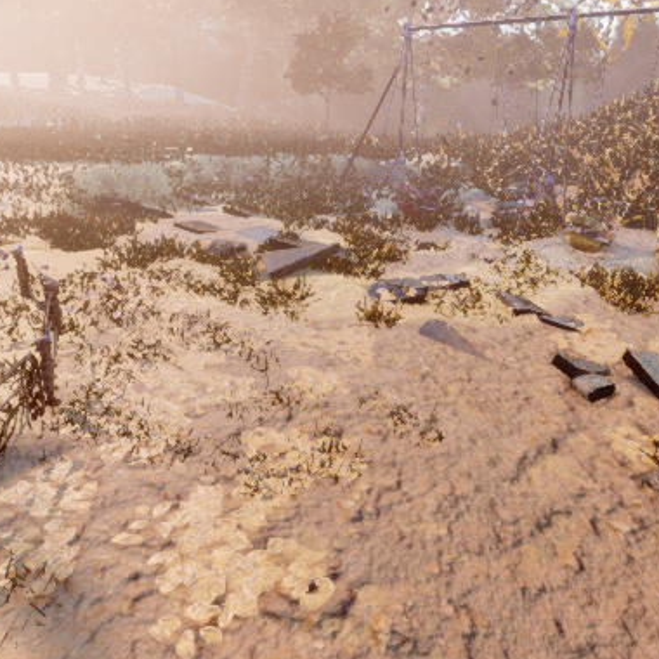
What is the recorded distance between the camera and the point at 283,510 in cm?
454

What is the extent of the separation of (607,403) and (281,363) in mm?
4177

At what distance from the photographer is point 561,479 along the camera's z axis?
5416 millimetres

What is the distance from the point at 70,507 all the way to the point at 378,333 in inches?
210

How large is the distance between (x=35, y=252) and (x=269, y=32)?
74.5 m

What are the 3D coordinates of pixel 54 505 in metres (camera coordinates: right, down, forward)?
(-2.11, 1.35, 4.53)

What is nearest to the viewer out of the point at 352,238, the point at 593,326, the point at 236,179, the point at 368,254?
the point at 593,326

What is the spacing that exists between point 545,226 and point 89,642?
1601cm

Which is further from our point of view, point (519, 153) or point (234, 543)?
point (519, 153)

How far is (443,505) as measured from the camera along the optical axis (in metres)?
4.62

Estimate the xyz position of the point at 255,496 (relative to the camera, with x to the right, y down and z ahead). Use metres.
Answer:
(-0.58, 1.34, 4.63)

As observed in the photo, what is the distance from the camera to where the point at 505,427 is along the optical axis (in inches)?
251

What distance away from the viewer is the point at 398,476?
4.96 m

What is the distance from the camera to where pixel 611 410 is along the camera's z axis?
6760mm

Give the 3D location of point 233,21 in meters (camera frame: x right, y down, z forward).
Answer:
(-13.52, -44.00, 77.80)

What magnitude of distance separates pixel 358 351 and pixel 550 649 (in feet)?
15.9

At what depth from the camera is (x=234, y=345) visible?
7.51 m

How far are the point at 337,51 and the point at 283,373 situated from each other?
130ft

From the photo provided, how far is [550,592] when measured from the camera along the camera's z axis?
4155 mm

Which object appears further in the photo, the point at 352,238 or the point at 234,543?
the point at 352,238

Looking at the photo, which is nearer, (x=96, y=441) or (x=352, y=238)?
(x=96, y=441)

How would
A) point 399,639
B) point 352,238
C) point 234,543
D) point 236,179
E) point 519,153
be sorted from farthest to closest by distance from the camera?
point 519,153
point 236,179
point 352,238
point 234,543
point 399,639

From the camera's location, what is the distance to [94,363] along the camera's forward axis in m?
6.63
